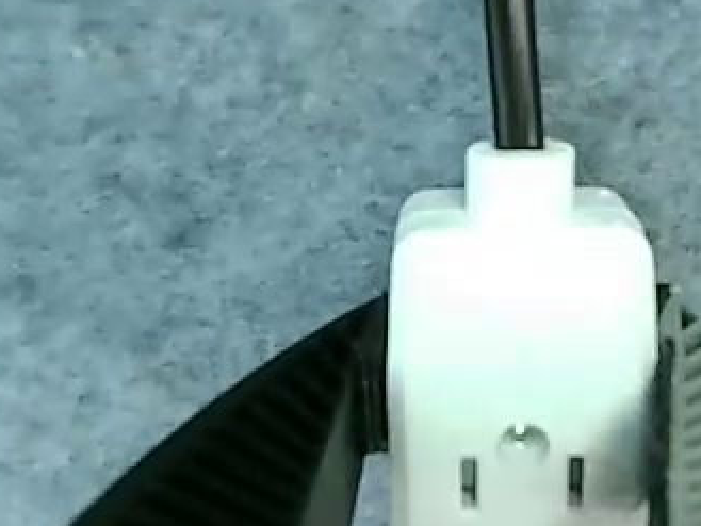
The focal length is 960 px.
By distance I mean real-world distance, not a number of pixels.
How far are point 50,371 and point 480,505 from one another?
65 mm

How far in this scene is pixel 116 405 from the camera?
5.79 inches

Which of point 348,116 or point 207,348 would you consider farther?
point 207,348

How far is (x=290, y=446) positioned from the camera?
10.5cm

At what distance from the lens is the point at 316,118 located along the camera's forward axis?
114 mm

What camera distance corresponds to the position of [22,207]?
4.82 inches

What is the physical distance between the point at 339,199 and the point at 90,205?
0.03 m

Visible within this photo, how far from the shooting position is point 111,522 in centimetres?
9.2

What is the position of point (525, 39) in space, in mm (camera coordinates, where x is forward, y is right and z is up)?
(97, 18, 23)

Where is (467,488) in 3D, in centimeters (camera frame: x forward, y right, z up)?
(11.5, 1.4, -2.7)

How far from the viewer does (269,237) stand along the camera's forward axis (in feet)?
0.41

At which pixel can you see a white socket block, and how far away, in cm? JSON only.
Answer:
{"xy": [516, 322], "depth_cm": 10.8}

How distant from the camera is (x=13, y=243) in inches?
4.98

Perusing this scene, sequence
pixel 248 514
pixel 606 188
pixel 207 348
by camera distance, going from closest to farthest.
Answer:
pixel 248 514 < pixel 606 188 < pixel 207 348

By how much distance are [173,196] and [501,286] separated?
4.3 centimetres

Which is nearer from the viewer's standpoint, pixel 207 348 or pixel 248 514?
pixel 248 514

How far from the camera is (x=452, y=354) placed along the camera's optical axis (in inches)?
4.34

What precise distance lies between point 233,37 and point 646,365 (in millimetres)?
59
